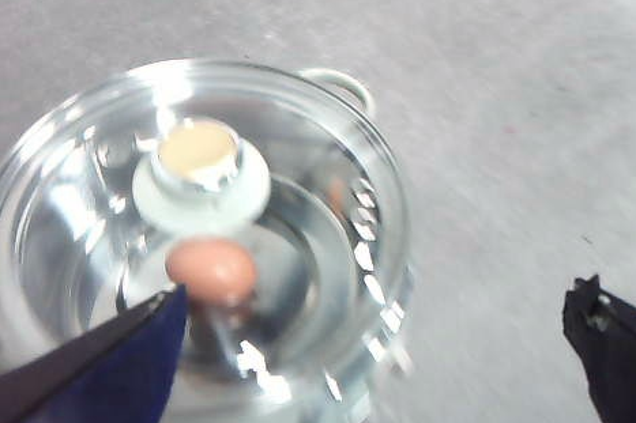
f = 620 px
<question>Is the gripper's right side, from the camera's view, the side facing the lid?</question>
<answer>no</answer>
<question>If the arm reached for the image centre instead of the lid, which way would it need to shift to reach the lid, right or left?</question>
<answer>left</answer>
